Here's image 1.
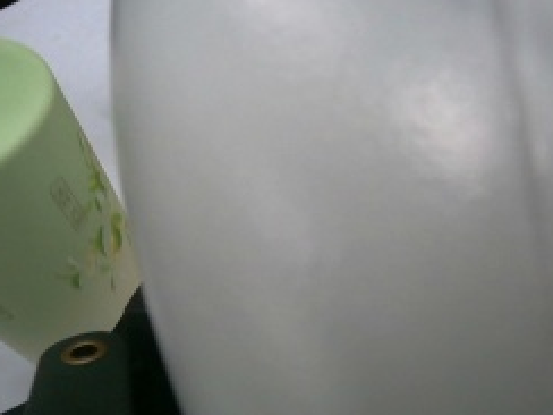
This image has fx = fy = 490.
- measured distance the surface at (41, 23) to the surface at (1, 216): 43.1 cm
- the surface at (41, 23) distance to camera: 51.7 cm
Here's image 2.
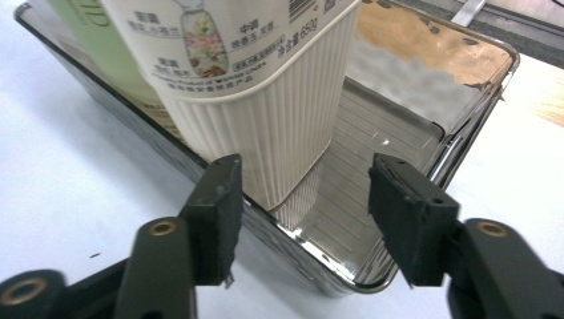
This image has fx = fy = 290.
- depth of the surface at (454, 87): 19.1 cm
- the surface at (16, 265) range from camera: 18.2 cm
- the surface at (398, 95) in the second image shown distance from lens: 22.4 cm
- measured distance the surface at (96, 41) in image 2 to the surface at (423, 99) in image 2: 20.3 cm
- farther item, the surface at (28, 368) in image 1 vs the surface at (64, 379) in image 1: The surface at (28, 368) in image 1
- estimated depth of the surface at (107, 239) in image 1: 20.6 cm
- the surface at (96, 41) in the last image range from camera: 11.9 cm
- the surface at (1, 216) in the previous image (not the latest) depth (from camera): 15.9 cm
